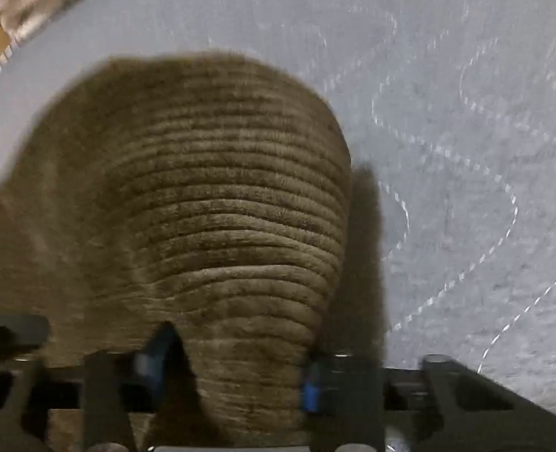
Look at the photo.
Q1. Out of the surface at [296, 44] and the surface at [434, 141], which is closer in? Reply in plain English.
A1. The surface at [434, 141] is nearer the lens.

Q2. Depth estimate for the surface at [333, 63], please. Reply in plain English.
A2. Maybe 0.278 metres.

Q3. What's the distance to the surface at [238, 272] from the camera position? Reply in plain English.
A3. I'd say 0.109 metres.

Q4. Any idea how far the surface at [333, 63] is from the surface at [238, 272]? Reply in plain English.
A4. Looks like 0.217 metres.

